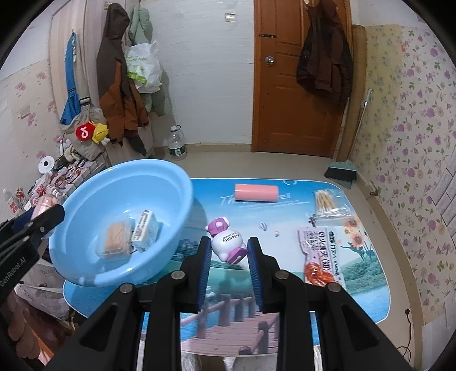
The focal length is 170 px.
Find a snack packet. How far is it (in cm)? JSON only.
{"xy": [322, 254], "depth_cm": 24.3}
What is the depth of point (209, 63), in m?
1.124
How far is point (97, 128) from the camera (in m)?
0.702
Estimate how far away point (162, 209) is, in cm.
31.0
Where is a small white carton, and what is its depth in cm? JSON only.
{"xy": [145, 230], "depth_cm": 23.4}
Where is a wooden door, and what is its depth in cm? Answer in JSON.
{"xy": [297, 88], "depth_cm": 120.7}
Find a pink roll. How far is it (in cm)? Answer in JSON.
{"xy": [256, 193], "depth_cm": 33.9}
